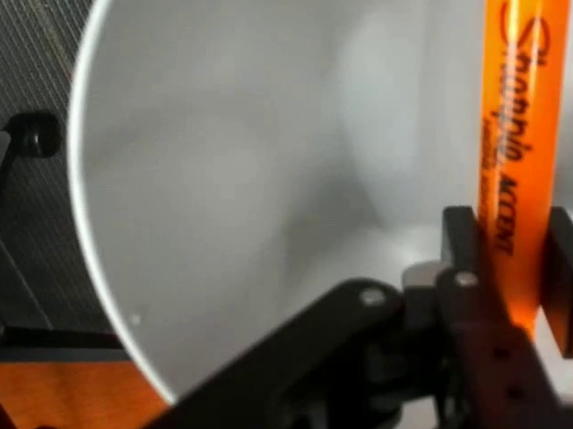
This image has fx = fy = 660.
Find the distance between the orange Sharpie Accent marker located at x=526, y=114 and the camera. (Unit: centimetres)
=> 13 centimetres
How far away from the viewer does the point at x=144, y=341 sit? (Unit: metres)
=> 0.15 metres
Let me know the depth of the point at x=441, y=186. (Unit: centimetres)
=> 19 centimetres
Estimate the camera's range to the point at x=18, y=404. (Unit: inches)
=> 58 inches
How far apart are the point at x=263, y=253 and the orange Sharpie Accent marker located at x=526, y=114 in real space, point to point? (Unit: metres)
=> 0.08 metres
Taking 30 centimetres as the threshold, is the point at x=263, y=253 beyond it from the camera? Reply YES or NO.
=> NO
